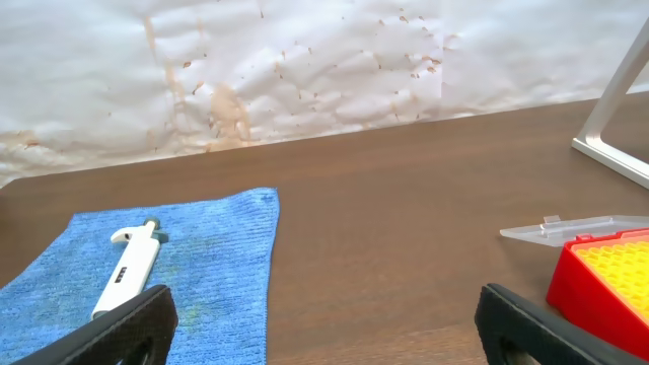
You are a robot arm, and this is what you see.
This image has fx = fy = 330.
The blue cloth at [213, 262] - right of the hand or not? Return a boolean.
False
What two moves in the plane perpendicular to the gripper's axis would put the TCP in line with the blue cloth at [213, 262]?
Move the gripper 12.8 cm left and 16.1 cm down.
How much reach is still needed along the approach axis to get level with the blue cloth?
Around 20.2 cm forward.
